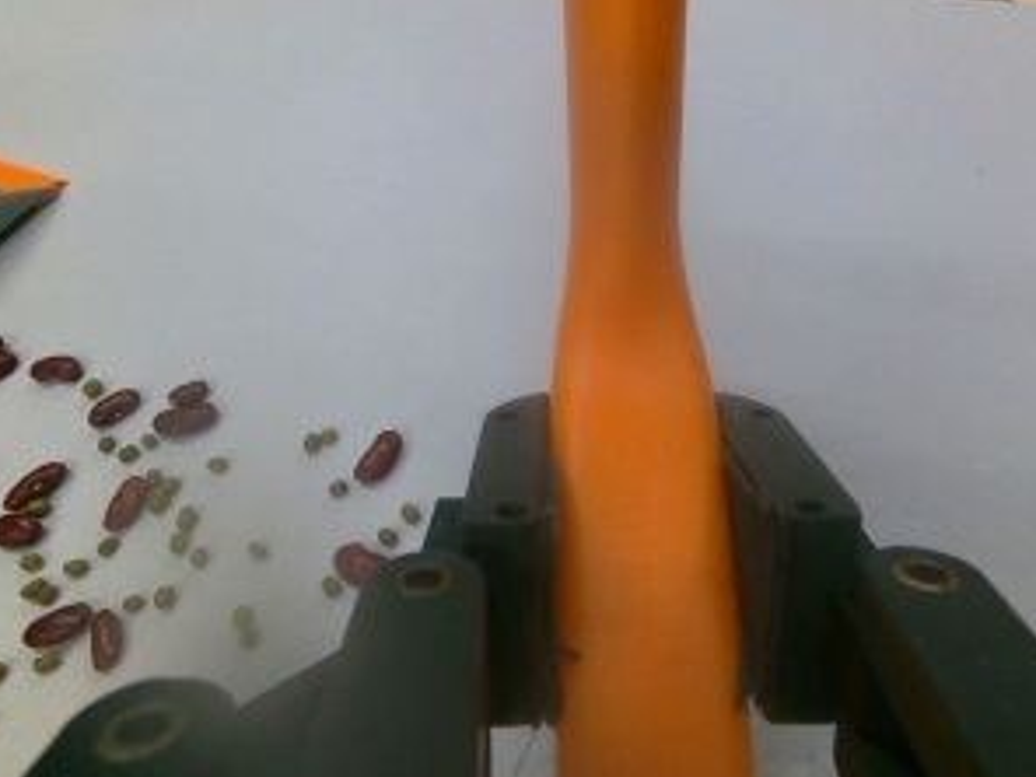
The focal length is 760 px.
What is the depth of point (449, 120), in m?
0.265
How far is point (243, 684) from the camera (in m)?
0.172
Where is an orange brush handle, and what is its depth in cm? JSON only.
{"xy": [656, 729], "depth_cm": 7.4}
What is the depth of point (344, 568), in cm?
18.2
